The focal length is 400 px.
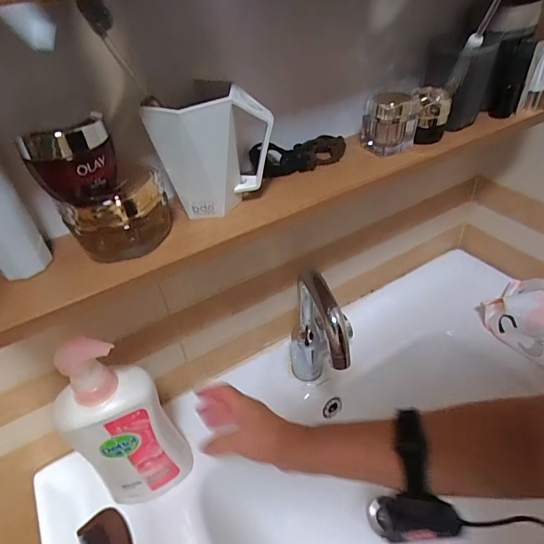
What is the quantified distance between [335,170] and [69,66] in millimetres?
262

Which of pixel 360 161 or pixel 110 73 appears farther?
pixel 360 161

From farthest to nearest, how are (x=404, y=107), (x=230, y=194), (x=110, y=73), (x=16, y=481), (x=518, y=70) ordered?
(x=16, y=481) > (x=518, y=70) > (x=404, y=107) > (x=230, y=194) > (x=110, y=73)

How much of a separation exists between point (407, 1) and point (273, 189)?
0.823 ft

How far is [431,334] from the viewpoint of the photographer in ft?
2.233

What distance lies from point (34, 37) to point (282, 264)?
0.376 meters

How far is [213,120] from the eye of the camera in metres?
0.316

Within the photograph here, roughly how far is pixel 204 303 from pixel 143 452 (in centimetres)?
19.4

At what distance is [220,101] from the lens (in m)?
0.310

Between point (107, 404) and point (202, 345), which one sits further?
point (202, 345)

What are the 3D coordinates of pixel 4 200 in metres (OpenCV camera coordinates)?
(-0.198, -0.053, 0.293)

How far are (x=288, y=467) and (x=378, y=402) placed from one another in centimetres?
27.4

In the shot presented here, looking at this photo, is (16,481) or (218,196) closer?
(218,196)

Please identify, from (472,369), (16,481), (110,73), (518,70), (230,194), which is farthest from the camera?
(472,369)

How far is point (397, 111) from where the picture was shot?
41.4 centimetres

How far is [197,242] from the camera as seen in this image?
13.81 inches

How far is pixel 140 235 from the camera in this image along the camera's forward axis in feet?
1.091

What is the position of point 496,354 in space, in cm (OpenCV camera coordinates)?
(36.6, 13.5, 64.6)

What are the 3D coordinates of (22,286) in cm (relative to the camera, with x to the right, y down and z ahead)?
(-20.5, 1.2, 32.5)

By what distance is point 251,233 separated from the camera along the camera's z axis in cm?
35.9

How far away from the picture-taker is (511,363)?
63.5cm

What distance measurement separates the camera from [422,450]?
1.191 ft

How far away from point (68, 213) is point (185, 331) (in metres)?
0.283
